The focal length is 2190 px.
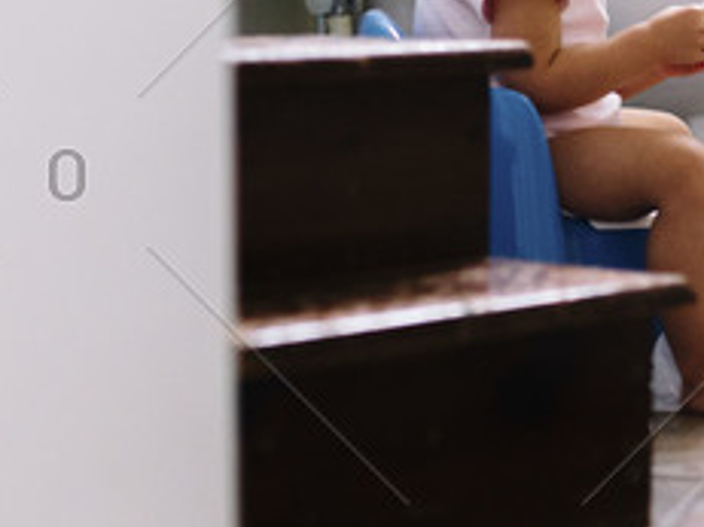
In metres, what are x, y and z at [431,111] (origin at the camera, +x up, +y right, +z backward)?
(0.10, 0.05, -1.43)

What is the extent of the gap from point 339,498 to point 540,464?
16 cm

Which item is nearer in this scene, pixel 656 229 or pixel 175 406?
pixel 175 406

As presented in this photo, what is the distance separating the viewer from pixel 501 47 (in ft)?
4.76

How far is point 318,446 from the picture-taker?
128 centimetres

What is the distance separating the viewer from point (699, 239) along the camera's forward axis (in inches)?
68.7

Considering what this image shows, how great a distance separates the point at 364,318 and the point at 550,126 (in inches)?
23.9

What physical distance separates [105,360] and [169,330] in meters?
0.04

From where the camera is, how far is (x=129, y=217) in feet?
3.23

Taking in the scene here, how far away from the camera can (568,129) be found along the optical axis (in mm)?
1803

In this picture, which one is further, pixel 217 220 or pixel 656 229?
pixel 656 229

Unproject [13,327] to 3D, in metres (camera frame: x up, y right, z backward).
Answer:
(-0.03, -0.14, -0.96)

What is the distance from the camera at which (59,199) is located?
3.19 ft

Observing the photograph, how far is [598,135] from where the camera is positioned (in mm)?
1782

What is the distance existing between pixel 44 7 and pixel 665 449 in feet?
2.76

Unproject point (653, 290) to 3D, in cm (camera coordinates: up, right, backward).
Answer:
(-2, 20, -141)

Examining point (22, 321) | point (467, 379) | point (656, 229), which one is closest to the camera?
point (22, 321)

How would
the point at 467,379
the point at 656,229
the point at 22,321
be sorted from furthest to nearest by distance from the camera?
1. the point at 656,229
2. the point at 467,379
3. the point at 22,321

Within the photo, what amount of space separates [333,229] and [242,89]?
0.12m

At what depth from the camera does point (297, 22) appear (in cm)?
249

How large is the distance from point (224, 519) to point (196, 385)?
0.07 metres

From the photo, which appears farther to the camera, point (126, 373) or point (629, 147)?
point (629, 147)

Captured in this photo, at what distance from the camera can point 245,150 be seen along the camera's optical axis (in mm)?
1319
